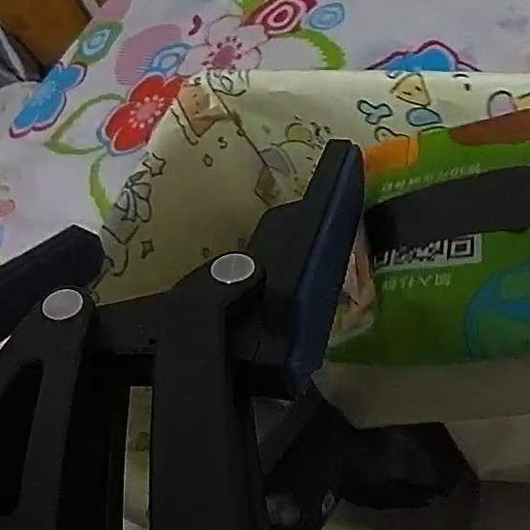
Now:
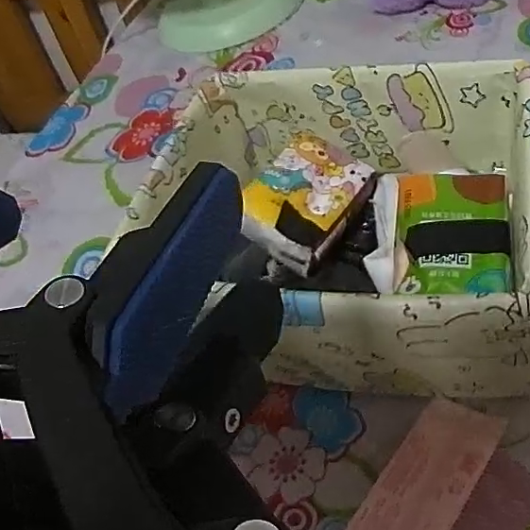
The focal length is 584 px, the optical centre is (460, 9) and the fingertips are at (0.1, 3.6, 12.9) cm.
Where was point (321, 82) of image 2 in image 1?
[372, 97]
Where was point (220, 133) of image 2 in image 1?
[213, 164]
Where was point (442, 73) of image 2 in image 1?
out of view
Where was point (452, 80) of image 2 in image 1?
out of view
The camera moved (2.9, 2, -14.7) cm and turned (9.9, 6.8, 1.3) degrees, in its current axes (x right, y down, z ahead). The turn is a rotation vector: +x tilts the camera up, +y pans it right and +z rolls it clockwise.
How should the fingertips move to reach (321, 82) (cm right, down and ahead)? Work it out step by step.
In image 1: (372, 97)
Lens distortion: small
With the camera's turn undone = (372, 97) rotated by (-9.9, -6.8, -1.3) degrees = (297, 211)
Parallax in y = 211 - 82 = 129 px
Pixels from centre = 211 - 9 = 202 px
Depth = (focal length × move down - pixels from centre × move ahead) / parallax = (584 × 2 - 202 × (-14.7)) / 129 = (1168 - (-2969.4)) / 129 = 4137.4 / 129 = 32.1 cm
Right of the camera ≈ -7.8 cm
Down from the camera ≈ 4.1 cm
Offset = (right, down, depth) - fingertips = (-7.8, 4.1, 32.1) - (0.1, 3.6, 12.9) = (-7.9, 0.5, 19.2) cm
Between the fingers? no
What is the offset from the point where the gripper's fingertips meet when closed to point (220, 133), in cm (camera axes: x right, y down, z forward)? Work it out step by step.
In image 1: (213, 164)
Lens distortion: significant, but it mostly cancels in the depth
With the camera's turn undone = (213, 164) rotated by (-9.9, -6.8, -1.3) degrees = (111, 300)
Parallax in y = 300 - 133 = 167 px
Pixels from centre = 300 - 9 = 291 px
Depth = (focal length × move down - pixels from centre × move ahead) / parallax = (584 × 2 - 291 × (-14.7)) / 167 = (1168 - (-4277.7)) / 167 = 5445.7 / 167 = 32.6 cm
Right of the camera ≈ -14.5 cm
Down from the camera ≈ 7.5 cm
Offset = (right, down, depth) - fingertips = (-14.5, 7.5, 32.6) - (0.1, 3.6, 12.9) = (-14.6, 3.9, 19.7) cm
Between the fingers? no
